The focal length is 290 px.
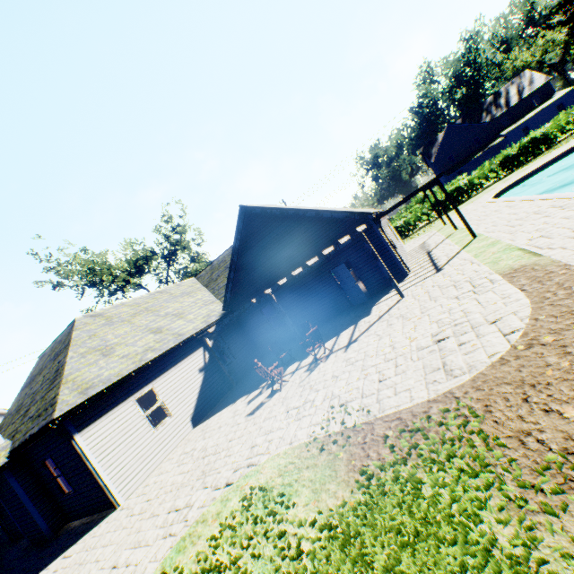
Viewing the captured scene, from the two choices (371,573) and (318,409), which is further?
(318,409)

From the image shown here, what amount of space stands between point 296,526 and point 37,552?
12213 mm

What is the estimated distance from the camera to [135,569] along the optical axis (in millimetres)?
5488

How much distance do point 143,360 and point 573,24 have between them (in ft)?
221

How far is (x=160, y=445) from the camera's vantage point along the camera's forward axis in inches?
431

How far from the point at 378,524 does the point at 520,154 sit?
32.8 metres

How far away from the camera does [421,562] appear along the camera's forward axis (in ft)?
8.82

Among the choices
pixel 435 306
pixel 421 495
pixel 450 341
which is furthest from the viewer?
pixel 435 306

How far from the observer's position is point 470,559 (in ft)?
8.32

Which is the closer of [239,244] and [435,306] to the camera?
[435,306]

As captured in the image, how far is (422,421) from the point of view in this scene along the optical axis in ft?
14.5

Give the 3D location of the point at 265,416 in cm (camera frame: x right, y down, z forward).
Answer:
(-66, 387, 856)

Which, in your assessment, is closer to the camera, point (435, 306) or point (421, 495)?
point (421, 495)

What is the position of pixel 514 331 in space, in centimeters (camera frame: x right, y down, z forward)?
(399, 78, 504)

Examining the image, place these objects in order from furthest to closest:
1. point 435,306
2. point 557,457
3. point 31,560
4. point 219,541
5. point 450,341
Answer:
point 31,560 → point 435,306 → point 450,341 → point 219,541 → point 557,457

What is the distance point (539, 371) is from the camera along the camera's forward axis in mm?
3928

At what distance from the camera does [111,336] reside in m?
13.9

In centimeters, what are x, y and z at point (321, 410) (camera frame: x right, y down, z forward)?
(81, 290, 675)

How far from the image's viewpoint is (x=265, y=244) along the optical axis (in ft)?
52.6

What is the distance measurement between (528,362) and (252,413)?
768 centimetres

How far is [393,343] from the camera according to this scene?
25.2ft

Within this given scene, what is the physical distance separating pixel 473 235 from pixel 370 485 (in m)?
12.3

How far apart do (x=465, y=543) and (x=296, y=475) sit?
301 centimetres
